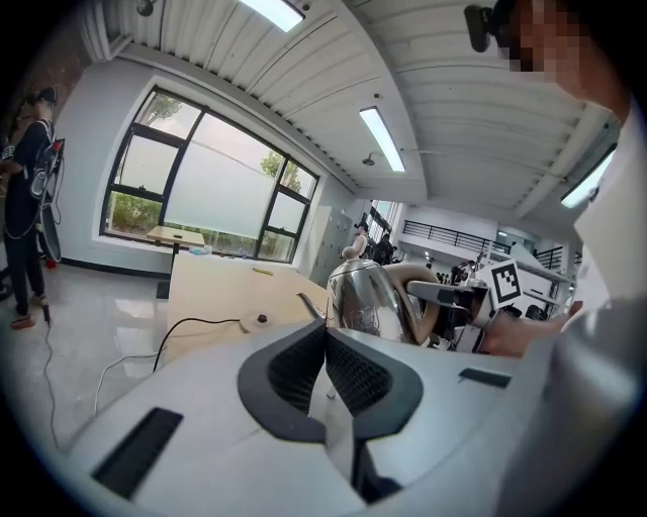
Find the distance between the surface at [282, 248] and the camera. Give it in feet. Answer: 11.0 feet
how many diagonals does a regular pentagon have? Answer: a regular pentagon has five diagonals.
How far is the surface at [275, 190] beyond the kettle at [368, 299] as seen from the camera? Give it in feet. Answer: 8.3 feet
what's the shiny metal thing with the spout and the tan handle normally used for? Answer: it's normally used for boiling water and pouring it out.
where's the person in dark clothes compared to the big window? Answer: to the left of the window
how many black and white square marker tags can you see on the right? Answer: there is one marker tag.
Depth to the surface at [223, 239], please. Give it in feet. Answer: 7.8 feet
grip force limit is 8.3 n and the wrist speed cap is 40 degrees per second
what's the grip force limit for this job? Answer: 8.3 n
